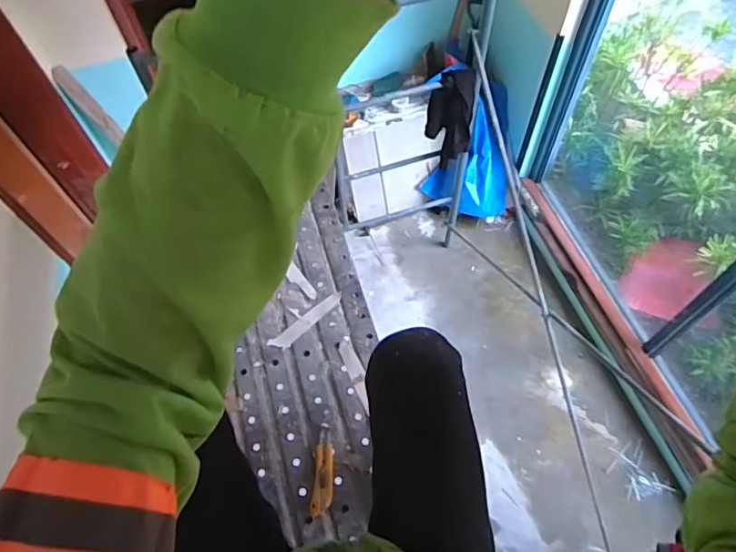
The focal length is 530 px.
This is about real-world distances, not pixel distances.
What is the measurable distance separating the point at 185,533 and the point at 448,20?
265.7 cm

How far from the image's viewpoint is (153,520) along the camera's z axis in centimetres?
26.2

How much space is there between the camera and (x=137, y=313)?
0.785 feet

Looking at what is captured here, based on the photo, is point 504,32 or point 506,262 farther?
point 506,262

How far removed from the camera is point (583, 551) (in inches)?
84.17

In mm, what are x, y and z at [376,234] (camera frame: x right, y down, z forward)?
(47, -234, 2976)

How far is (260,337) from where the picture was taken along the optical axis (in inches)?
43.24

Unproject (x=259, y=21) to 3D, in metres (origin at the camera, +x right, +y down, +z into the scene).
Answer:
(-0.037, -0.087, 0.179)

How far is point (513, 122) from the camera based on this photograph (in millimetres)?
2645

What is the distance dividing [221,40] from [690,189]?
274.3 cm

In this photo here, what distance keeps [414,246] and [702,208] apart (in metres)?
1.366

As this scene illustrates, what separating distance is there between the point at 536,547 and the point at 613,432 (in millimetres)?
646

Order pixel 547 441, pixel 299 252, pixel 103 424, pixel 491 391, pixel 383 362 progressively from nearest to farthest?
1. pixel 103 424
2. pixel 383 362
3. pixel 299 252
4. pixel 547 441
5. pixel 491 391

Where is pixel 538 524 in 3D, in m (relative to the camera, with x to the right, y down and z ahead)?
(0.733, 1.067, 2.278)

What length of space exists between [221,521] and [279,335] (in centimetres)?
48.7

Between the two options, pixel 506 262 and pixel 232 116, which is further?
pixel 506 262

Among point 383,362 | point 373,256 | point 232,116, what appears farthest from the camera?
point 373,256

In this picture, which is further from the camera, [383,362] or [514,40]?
[514,40]

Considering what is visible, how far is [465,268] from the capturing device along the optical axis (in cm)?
285.4

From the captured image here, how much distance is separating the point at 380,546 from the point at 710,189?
2423 mm

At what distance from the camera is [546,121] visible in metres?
2.561

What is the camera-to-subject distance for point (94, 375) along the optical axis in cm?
24.5

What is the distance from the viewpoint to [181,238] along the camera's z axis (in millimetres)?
223
